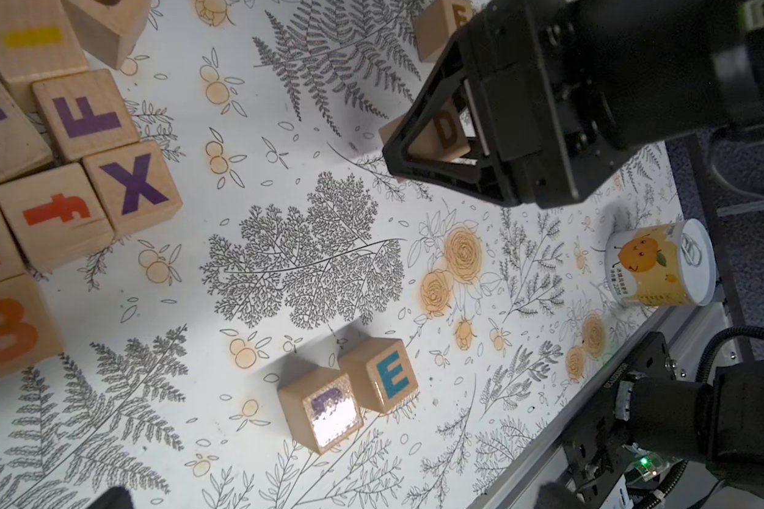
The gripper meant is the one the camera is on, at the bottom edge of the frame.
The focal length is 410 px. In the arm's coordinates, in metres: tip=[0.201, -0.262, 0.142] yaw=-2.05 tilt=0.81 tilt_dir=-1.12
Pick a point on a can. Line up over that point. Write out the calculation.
Can: at (660, 264)
Where the gripper would land: (193, 414)
Offset right in the picture ≈ 0.399 m
Offset up in the picture ≈ 0.095 m
Picture right, in the arm's axes = (cos(yaw), sin(yaw)) = (cos(-2.05), sin(-2.05)) = (-0.461, -0.887)
Picture up, in the arm's axes = (-sin(yaw), cos(yaw)) = (0.887, -0.461)
Move = offset right × picture right + offset up × picture up = 0.399 × (-0.461, -0.887) + 0.095 × (0.887, -0.461) = (-0.100, -0.398) m
Target = tip + move = (0.201, -0.262) + (-0.100, -0.398) = (0.101, -0.660) m
Distance to move = √((-0.100)² + (-0.398)²) = 0.410 m
Lined up already (within 0.02 m)? 0.410 ≥ 0.02, so no
